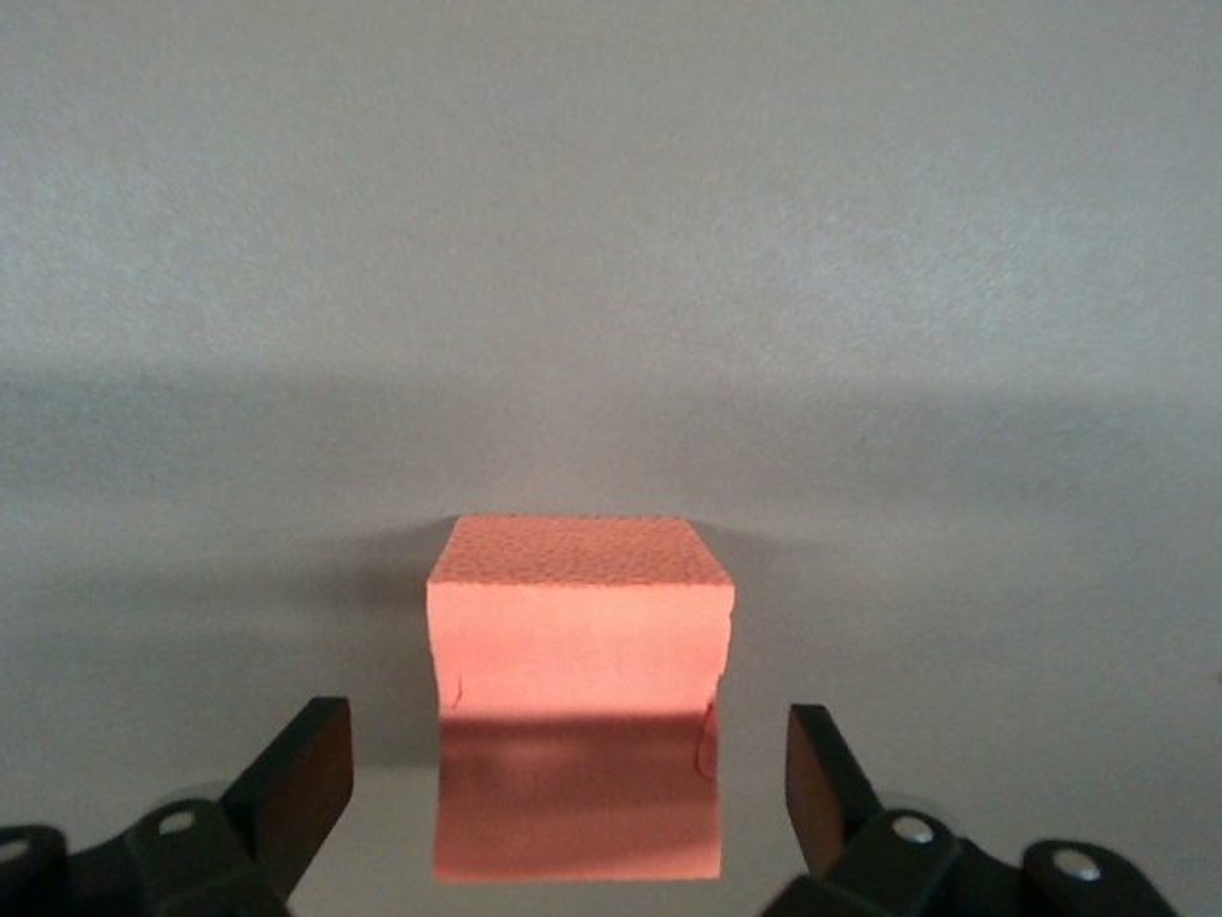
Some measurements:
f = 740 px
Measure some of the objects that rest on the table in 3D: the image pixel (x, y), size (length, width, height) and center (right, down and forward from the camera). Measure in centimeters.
red foam block: [531, 616], [5.5, 2.7, 5.9], [-0.7, 3.0, 16.5] cm

